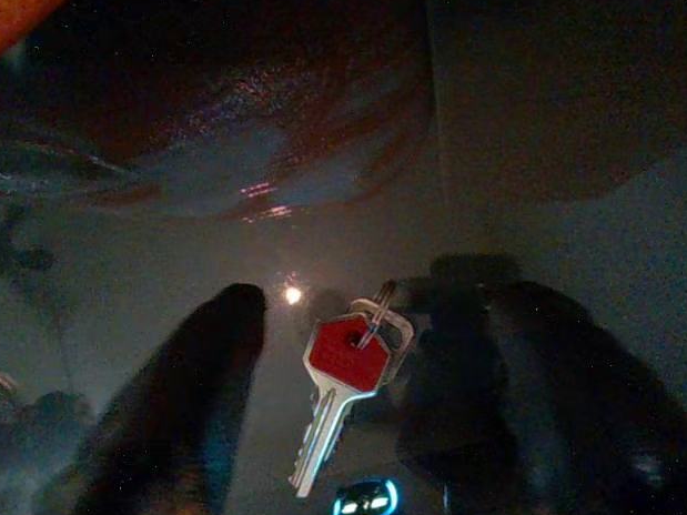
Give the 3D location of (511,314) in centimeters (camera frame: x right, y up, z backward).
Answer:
(3.4, -1.1, -9.0)

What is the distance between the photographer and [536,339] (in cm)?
8.2

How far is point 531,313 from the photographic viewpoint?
0.291ft

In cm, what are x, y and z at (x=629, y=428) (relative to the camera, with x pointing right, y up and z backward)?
(4.1, -2.4, -6.4)

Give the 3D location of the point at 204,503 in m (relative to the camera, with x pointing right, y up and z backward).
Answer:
(-0.021, -0.037, -0.067)

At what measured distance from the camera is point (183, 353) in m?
0.074

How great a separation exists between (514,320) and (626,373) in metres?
0.021

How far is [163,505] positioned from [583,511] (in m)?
0.058

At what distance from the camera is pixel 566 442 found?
0.217ft

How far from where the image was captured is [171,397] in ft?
0.217

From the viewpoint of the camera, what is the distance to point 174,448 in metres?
0.063

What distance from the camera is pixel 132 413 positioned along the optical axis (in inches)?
2.49

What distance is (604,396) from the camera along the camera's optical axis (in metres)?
0.069

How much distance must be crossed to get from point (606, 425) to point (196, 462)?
0.060 meters

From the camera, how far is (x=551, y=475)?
2.61 inches

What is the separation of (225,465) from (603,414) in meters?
0.059
